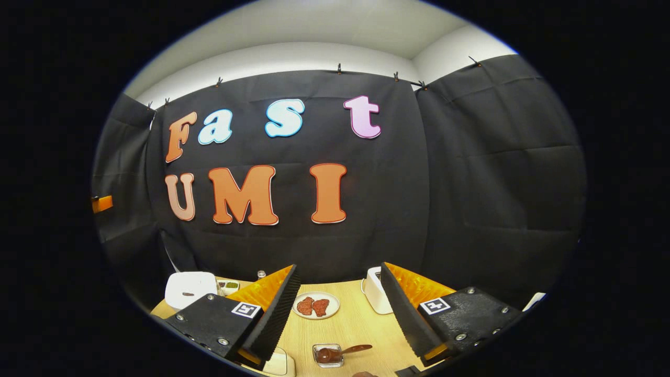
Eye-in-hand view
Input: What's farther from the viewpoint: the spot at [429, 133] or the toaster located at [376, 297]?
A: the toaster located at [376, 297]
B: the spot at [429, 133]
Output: B
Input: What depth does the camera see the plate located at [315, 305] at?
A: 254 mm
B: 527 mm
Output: B
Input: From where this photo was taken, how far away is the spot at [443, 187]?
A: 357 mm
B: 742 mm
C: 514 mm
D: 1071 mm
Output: B
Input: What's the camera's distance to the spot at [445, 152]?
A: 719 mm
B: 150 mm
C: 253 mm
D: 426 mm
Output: A
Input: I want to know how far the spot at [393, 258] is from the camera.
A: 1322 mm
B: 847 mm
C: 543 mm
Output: B
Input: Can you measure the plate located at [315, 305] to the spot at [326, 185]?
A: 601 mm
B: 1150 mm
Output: A
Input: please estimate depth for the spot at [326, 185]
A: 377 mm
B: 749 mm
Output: B
